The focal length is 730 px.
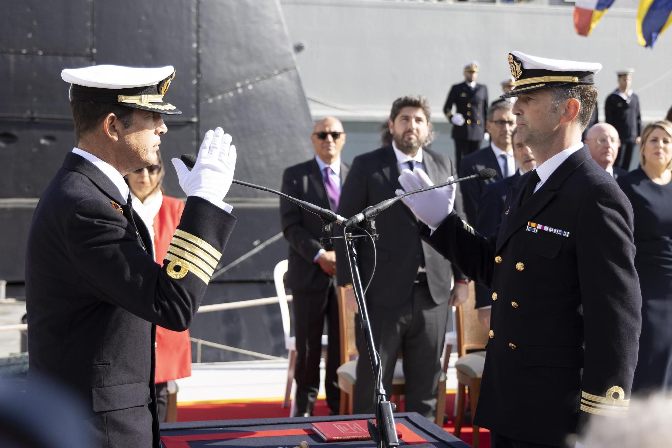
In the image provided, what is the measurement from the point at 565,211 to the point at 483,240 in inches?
16.5

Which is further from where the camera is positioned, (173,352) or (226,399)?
(226,399)

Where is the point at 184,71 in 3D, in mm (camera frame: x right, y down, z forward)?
(-1149, -1156, 5539)

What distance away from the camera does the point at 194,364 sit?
5.72m

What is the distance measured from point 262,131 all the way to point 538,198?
12.5ft

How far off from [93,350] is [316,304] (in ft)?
11.0

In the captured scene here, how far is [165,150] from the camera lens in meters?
5.45

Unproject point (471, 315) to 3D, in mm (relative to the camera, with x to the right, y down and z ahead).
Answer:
(855, 577, 4602)

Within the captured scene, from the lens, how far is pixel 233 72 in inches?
223

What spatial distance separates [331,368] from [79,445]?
4.50 metres

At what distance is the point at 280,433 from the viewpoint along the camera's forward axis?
2199 mm

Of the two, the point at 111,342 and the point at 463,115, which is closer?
the point at 111,342

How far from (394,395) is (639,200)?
1.82m

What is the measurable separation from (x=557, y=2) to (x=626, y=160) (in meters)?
4.32

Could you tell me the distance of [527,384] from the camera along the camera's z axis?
6.83 ft

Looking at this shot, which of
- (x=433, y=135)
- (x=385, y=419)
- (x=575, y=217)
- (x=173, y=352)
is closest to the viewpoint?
(x=385, y=419)

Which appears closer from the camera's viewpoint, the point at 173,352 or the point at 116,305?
the point at 116,305

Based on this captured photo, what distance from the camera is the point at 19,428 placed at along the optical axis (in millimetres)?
572

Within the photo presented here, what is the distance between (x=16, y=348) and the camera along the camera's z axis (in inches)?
200

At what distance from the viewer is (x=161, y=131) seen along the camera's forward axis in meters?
1.89

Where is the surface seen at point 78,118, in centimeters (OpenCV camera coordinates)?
(-64, -26, 181)

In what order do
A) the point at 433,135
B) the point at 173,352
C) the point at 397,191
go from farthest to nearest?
the point at 433,135 > the point at 173,352 > the point at 397,191

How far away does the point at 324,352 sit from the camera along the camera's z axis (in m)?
5.14
